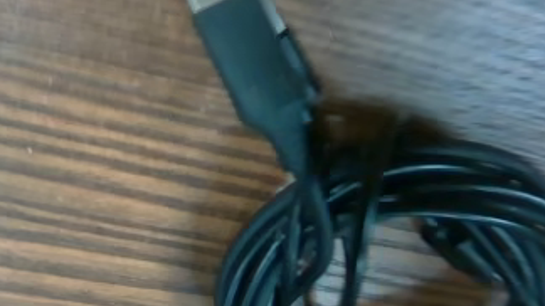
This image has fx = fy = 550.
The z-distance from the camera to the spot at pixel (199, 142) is 5.2 in.
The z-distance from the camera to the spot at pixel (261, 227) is 5.4 in.
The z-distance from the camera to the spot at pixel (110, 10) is 4.5 in.
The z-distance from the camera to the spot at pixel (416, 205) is 5.4 in.
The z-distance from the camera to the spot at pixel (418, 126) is 5.7 in.
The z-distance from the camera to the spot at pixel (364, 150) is 5.4 in.
